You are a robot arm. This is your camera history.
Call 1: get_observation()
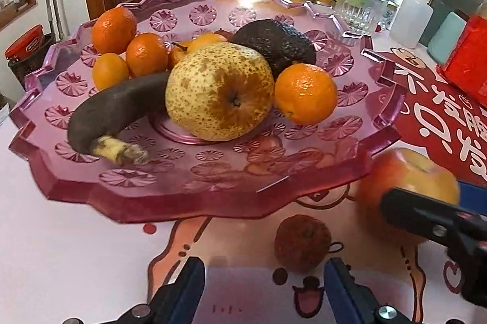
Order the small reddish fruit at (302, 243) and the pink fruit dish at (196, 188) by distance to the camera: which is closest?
The pink fruit dish.
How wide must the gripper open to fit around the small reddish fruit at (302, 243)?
Roughly 0.032 metres.
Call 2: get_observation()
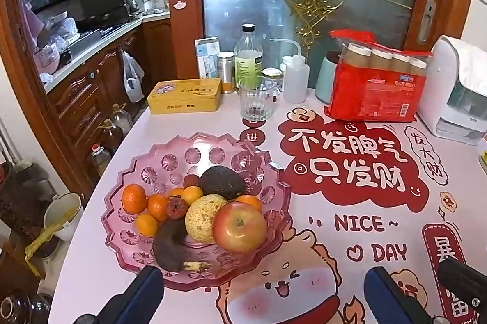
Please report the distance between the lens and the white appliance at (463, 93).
Roughly 0.462 metres.
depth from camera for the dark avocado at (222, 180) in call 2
Roughly 0.368 metres.
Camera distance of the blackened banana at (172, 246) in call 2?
Roughly 0.312 metres.
